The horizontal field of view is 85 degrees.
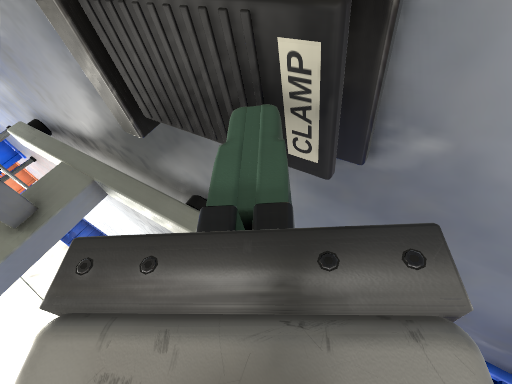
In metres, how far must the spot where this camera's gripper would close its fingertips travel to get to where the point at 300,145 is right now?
0.04

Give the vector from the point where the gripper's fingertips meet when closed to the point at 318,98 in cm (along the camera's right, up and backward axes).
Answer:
(2.7, 2.0, -0.2)

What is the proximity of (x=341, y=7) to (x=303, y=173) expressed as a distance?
0.17 metres

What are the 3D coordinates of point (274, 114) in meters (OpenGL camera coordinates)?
(0.007, 0.030, -0.108)

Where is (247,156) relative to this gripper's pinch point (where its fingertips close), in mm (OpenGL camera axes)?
(-5, -12, 33)

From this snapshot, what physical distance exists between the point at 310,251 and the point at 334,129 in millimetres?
94

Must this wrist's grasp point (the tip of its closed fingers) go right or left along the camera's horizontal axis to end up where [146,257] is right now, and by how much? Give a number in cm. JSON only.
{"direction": "left", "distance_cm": 3.0}

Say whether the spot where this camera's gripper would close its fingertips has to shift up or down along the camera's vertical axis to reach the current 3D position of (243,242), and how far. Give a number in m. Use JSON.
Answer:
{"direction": "down", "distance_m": 0.037}

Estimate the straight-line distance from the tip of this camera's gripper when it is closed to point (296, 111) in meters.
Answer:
0.03

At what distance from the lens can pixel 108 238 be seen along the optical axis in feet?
0.25

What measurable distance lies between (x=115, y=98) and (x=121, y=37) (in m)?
0.06

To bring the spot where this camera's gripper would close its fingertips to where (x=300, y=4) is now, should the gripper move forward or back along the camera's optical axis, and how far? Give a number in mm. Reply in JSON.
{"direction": "back", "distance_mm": 25}

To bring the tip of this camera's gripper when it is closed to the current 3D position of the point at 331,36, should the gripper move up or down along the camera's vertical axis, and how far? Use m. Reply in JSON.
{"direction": "up", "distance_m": 0.035}

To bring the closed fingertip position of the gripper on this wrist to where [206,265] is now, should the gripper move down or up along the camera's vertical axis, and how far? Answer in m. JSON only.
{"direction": "down", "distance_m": 0.042}

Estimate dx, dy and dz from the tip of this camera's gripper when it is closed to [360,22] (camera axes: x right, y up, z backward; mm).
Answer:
(48, 57, -4)

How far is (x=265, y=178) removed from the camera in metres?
0.09

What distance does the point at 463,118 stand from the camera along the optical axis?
151 mm

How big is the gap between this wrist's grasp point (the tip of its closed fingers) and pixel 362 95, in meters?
0.07

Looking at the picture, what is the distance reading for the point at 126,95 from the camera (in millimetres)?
233

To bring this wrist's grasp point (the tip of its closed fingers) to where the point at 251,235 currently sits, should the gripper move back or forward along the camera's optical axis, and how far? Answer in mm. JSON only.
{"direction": "back", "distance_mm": 60}
